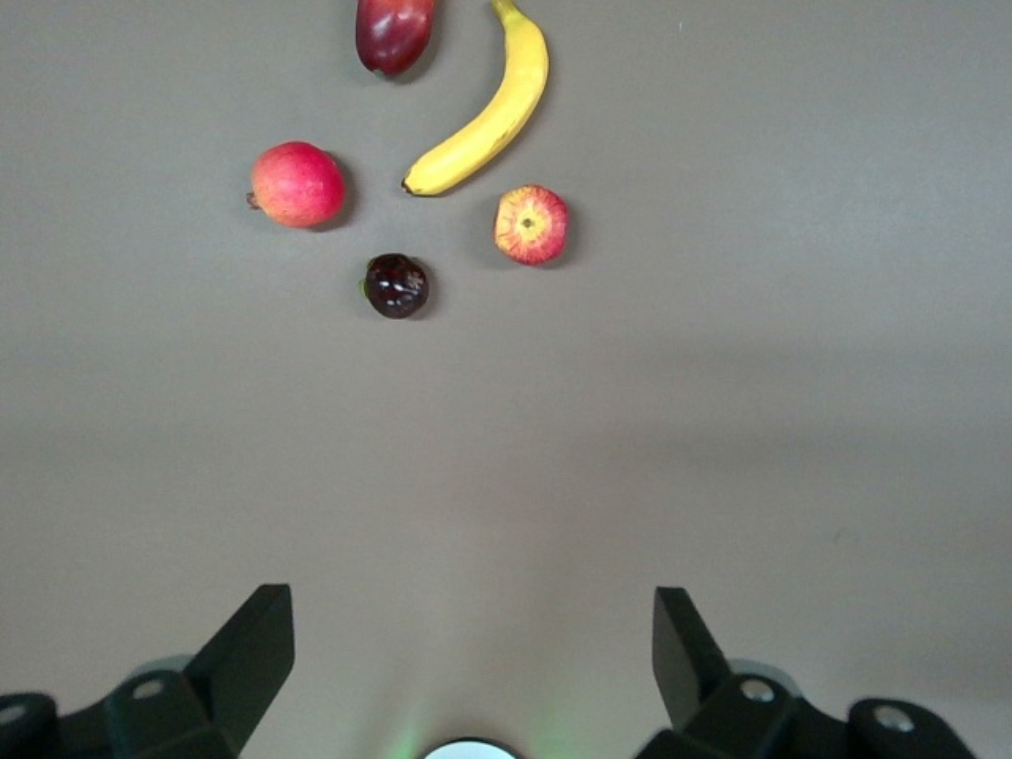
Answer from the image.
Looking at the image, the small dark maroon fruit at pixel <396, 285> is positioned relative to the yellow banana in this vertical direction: down.
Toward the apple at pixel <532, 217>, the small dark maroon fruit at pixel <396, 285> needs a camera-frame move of 12.3 cm to the right, 5.4 cm up and 3.1 cm back.
